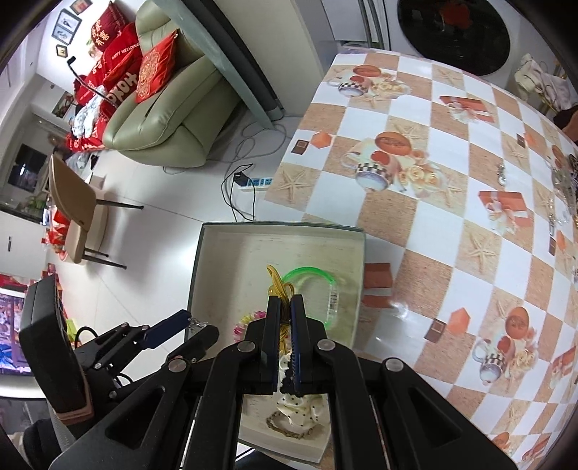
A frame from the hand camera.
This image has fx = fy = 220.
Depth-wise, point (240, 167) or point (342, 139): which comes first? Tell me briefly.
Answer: Should be point (342, 139).
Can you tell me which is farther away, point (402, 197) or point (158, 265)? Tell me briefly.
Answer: That would be point (158, 265).
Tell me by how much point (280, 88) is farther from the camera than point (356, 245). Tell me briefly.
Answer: 23.1 inches more distance.
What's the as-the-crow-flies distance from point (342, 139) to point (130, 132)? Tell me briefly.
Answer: approx 42.7 inches
